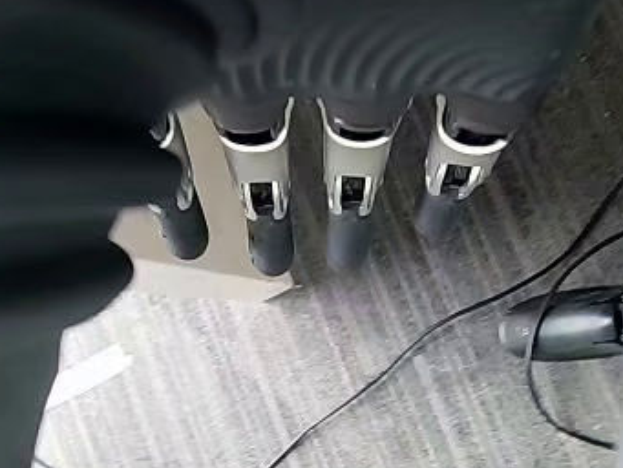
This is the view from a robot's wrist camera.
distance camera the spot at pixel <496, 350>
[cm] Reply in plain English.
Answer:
The depth of the spot at pixel <496, 350> is 59.1 cm.
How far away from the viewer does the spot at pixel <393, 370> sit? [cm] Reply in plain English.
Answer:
In camera coordinates, the spot at pixel <393, 370> has a depth of 63.0 cm.
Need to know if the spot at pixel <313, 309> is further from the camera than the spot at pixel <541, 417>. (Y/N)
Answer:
Y.
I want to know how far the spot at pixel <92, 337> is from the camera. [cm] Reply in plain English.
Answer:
The range from the camera to the spot at pixel <92, 337> is 81.1 cm.
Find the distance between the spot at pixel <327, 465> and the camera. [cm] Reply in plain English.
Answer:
The range from the camera to the spot at pixel <327, 465> is 64.8 cm.
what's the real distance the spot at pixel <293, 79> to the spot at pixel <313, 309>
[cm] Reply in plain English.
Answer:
The direct distance between the spot at pixel <293, 79> and the spot at pixel <313, 309> works out to 59.3 cm.
